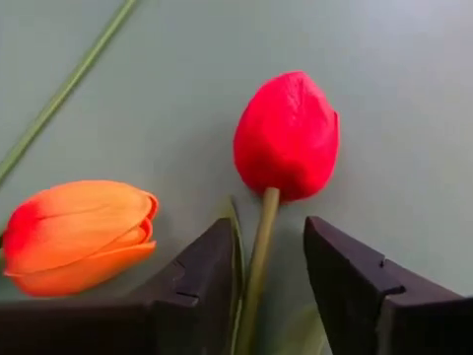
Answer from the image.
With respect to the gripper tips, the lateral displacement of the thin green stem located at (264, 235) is 5 mm to the left.
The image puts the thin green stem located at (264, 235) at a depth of 94 mm.
